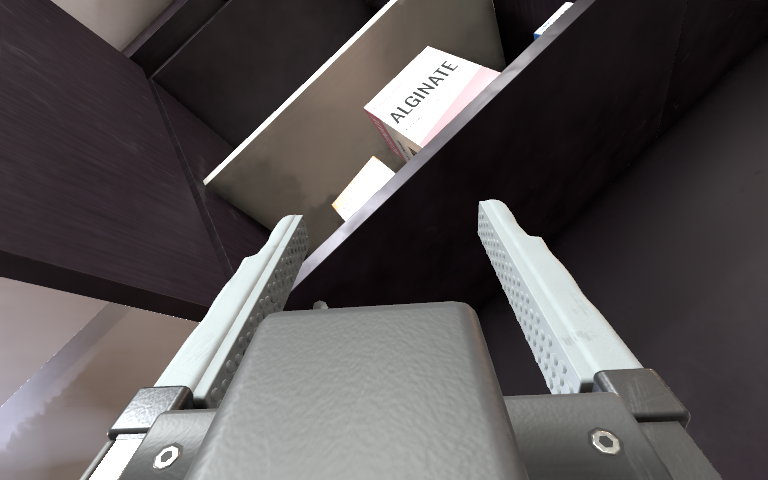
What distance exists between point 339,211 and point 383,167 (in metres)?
0.065

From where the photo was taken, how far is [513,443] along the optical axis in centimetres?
3.2

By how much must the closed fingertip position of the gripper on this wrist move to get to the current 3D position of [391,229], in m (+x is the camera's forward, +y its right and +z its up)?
(0.188, 0.004, 0.003)

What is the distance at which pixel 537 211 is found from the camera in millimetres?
509

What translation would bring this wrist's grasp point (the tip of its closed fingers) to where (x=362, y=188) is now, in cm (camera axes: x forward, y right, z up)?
(19.9, -2.6, 4.6)

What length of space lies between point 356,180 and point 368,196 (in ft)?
0.097

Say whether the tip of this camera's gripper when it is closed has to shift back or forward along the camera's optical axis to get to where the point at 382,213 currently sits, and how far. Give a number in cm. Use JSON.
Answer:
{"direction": "forward", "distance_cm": 16.8}

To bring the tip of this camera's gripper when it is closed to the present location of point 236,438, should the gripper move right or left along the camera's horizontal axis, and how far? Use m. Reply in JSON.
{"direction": "left", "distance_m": 0.018}

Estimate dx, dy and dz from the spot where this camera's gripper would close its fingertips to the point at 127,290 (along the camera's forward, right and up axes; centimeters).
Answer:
(7.5, -18.0, -4.2)

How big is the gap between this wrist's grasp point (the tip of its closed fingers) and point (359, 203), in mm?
197

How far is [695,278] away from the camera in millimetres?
486

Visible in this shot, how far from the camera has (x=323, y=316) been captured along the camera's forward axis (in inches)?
1.95

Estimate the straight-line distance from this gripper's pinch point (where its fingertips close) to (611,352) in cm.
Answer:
10.6

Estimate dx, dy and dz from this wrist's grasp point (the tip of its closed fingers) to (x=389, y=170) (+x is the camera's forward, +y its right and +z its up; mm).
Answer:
(187, 2, 62)

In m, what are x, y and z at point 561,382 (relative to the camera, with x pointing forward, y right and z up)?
(0.083, 0.041, -0.033)

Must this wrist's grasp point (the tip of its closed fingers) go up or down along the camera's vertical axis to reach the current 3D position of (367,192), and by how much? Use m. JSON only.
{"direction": "up", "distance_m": 0.041}

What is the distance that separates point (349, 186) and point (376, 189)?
38 millimetres

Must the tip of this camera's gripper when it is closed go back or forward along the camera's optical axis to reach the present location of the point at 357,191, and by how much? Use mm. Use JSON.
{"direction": "forward", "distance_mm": 201}

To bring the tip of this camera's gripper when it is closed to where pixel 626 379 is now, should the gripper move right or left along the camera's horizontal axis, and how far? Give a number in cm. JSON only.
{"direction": "right", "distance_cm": 4.5}

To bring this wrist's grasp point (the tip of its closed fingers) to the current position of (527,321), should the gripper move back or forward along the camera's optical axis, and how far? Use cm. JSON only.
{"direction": "back", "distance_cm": 6.5}
